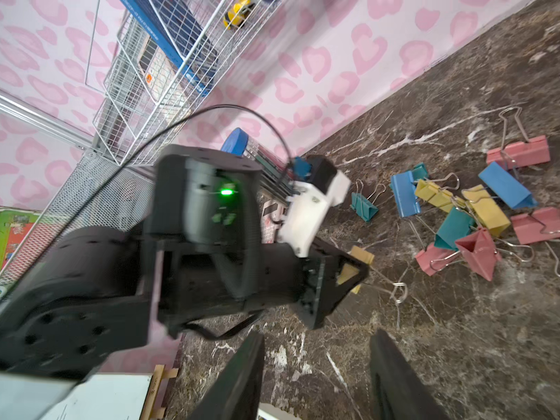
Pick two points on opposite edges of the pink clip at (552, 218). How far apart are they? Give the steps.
True size ~ 2.7 cm
Edges: (550, 207), (556, 237)
Size in pixels = sqrt((556 - 550)**2 + (237 - 207)**2) = 31 px
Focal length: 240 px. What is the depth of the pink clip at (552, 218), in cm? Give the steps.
Depth = focal length * true size / size in pixels = 240 * 2.7 / 31 = 20.9 cm
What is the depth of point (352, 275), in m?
0.266
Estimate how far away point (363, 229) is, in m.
0.377
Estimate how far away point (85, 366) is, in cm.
14.0
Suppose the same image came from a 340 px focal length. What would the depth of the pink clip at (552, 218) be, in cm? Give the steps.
Depth = focal length * true size / size in pixels = 340 * 2.7 / 31 = 29.6 cm
